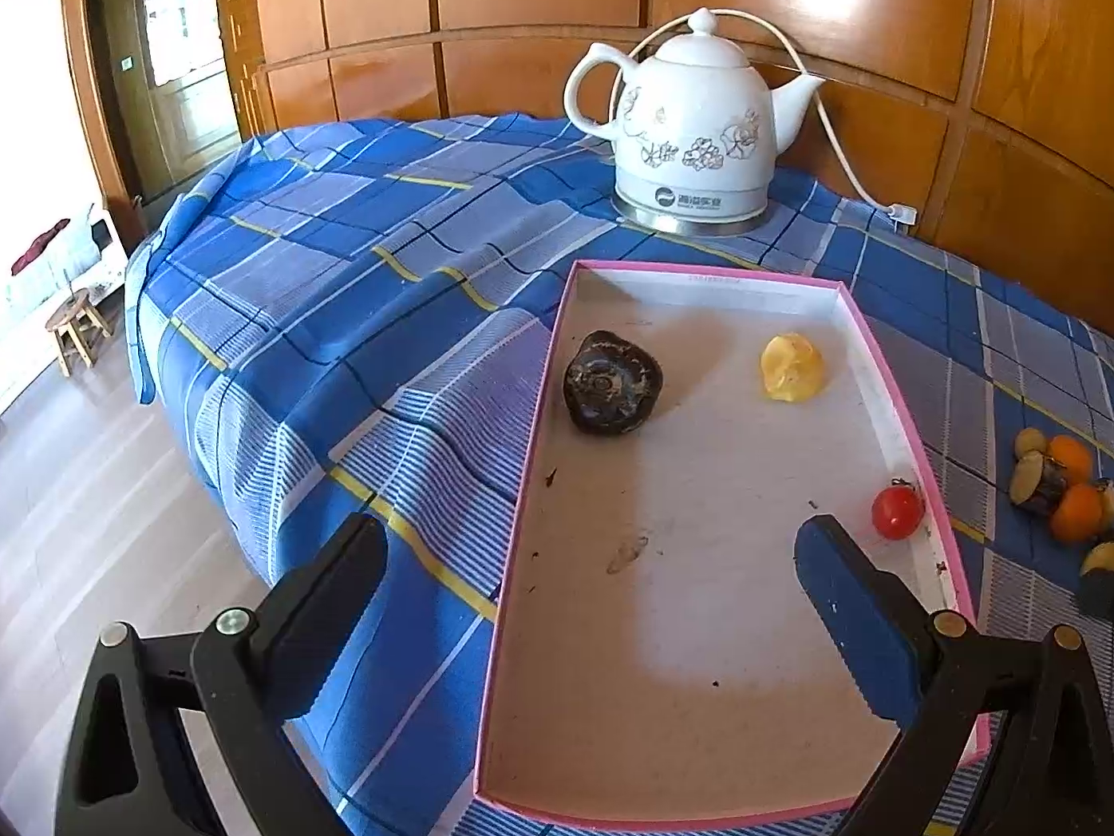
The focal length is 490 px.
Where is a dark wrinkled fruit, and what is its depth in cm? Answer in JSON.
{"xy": [612, 382], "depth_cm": 23.7}
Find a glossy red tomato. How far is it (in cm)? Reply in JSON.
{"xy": [898, 511], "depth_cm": 18.6}
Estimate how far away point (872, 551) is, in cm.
19.2
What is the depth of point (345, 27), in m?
0.725
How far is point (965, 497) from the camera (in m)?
0.215
